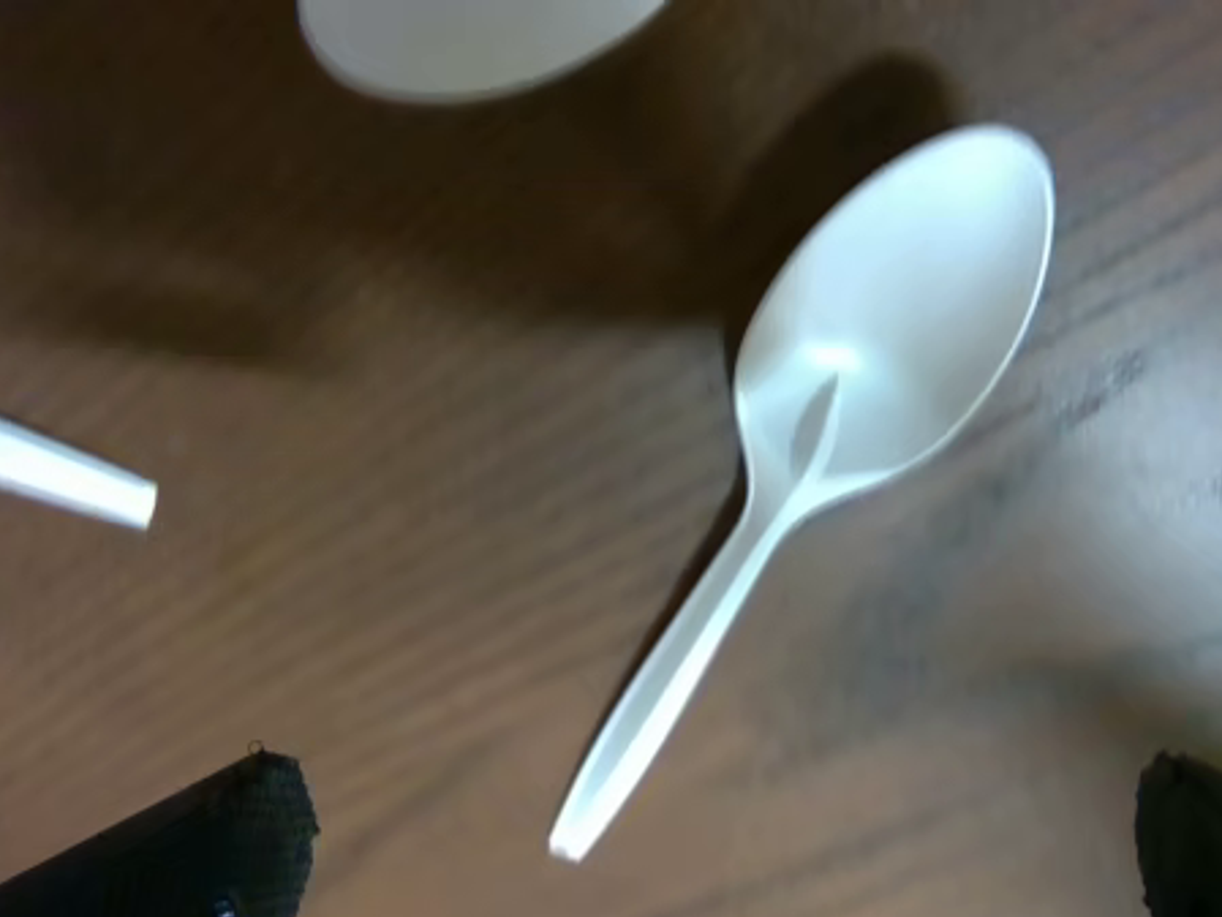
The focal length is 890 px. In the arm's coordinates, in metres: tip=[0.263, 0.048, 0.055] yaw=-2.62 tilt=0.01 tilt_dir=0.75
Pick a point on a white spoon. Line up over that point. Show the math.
White spoon: at (409, 50)
Going straight down, the gripper lands at: (711, 512)
Offset right in the picture: about -0.042 m
Offset up in the picture: about 0.074 m
Picture right, in the arm's axes = (cos(yaw), sin(yaw)) = (cos(-2.62), sin(-2.62)) = (-0.867, -0.498)
Picture up, in the arm's axes = (-sin(yaw), cos(yaw)) = (0.498, -0.867)
Move = offset right * picture right + offset up * picture up = -0.042 * (-0.867, -0.498) + 0.074 * (0.498, -0.867) = (0.073, -0.043) m
Goal = tip + move = (0.263, 0.048) + (0.073, -0.043) = (0.336, 0.005) m
Distance to move = sqrt(0.073^2 + (-0.043)^2) = 0.085 m
Already lined up (within 0.02 m)? 0.085 >= 0.02, so no
